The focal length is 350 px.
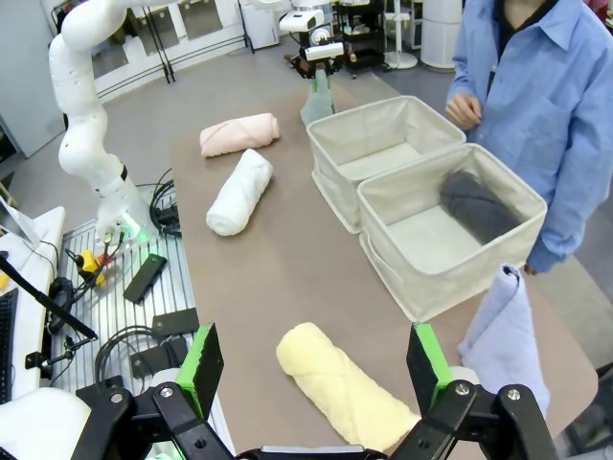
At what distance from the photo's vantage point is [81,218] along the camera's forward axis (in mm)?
2311

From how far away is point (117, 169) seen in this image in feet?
2.81

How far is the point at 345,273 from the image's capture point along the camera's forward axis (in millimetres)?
638

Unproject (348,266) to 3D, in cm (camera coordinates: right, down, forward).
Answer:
(7.6, 5.5, 64.5)

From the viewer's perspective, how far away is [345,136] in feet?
2.53

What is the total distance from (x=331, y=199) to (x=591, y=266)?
168.7 centimetres

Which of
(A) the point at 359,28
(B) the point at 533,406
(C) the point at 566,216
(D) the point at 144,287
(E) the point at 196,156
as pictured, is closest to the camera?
(B) the point at 533,406

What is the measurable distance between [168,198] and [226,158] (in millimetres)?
265

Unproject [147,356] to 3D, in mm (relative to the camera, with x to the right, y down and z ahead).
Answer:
(-371, 277, 716)

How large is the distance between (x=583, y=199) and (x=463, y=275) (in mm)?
316

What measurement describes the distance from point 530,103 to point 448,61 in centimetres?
283.6

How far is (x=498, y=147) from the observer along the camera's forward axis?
2.139 feet

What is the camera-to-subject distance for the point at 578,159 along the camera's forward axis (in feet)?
1.57

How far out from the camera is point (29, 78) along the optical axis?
2.66 meters

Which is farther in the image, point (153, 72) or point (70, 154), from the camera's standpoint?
point (153, 72)

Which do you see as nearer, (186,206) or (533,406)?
(533,406)

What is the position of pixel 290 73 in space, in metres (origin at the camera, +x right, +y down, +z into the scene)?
(-0.159, -1.582, 3.104)

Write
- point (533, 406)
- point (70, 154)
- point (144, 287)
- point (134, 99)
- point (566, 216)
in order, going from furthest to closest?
1. point (134, 99)
2. point (144, 287)
3. point (70, 154)
4. point (566, 216)
5. point (533, 406)

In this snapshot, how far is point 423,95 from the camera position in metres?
2.66

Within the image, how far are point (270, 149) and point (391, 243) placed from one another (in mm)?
532

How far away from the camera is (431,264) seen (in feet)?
2.02

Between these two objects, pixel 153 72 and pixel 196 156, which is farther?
pixel 153 72

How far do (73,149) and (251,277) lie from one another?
0.56 meters
